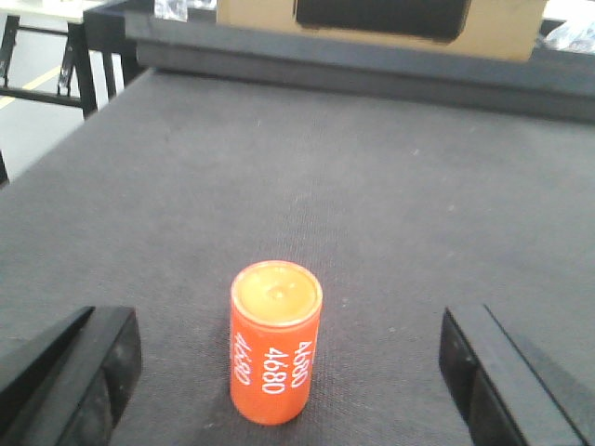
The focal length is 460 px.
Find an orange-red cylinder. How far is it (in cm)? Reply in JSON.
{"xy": [274, 343], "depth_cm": 21.2}
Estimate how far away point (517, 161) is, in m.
0.559
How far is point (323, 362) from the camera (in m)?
0.291
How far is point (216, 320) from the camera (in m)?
0.311
